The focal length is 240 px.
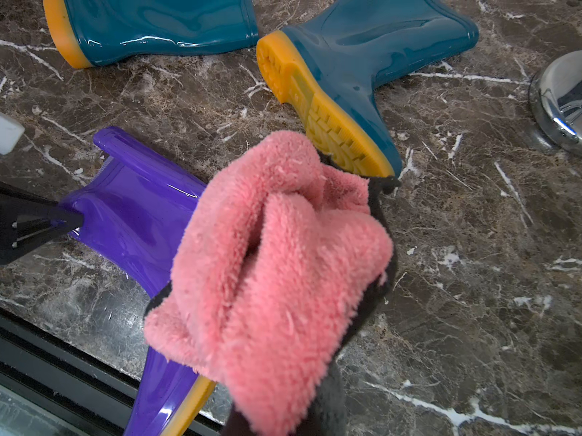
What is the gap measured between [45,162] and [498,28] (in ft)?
2.269

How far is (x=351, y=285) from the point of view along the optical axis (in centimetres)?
7.3

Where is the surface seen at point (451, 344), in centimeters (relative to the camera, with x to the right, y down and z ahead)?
(18.4, 13.7, 29.7)

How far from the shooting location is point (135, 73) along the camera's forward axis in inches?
13.68

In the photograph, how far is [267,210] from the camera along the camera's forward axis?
78mm

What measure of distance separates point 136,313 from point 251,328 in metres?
0.292

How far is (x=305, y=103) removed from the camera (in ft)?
0.970

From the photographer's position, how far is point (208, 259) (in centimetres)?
7.1

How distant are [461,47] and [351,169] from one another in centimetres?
25.7

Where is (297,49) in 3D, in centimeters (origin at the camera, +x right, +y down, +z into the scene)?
(0.6, -18.8, 29.3)

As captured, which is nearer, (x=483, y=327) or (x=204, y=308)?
(x=204, y=308)

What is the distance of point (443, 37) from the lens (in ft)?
1.150

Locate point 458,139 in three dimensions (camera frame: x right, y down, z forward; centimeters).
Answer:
(22.8, -10.1, 35.3)

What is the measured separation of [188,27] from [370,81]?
0.265 m

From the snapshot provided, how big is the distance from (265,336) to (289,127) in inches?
12.45

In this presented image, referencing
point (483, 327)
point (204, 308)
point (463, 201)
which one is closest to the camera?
point (204, 308)

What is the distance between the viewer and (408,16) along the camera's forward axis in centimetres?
36.0

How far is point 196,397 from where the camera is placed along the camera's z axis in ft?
0.694

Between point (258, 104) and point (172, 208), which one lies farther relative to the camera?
point (258, 104)

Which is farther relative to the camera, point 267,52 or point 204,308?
point 267,52

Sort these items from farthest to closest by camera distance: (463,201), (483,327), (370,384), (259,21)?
(259,21) → (463,201) → (483,327) → (370,384)

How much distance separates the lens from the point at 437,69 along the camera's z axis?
1.231 ft

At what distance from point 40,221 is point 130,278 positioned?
0.115m
